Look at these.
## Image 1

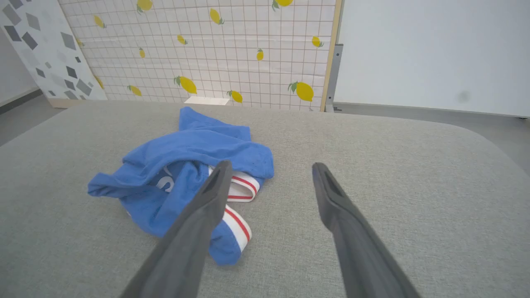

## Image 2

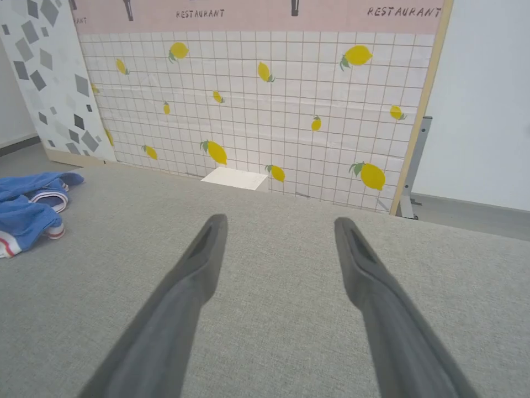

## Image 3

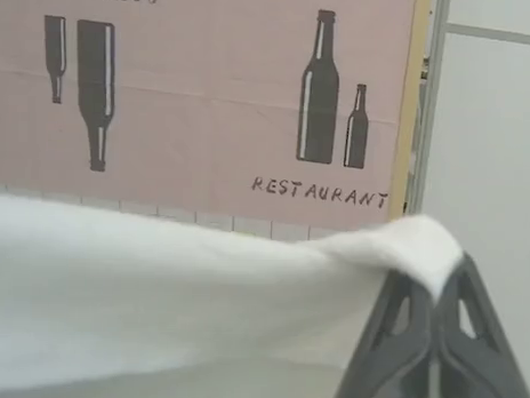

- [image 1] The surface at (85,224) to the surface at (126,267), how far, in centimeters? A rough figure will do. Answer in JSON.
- {"value_cm": 9}
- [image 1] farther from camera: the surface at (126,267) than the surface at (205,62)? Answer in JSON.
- {"value": false}
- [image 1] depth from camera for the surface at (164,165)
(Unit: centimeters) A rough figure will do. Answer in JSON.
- {"value_cm": 21}
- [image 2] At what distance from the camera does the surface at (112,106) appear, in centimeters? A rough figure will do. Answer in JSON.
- {"value_cm": 105}
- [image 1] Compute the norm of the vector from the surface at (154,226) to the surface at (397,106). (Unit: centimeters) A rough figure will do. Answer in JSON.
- {"value_cm": 104}
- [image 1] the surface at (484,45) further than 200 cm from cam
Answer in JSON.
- {"value": false}
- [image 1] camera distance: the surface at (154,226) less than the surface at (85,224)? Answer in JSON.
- {"value": true}
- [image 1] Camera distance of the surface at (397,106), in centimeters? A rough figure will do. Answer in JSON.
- {"value_cm": 91}
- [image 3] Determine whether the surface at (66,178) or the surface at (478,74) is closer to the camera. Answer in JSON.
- {"value": "surface at (478,74)"}
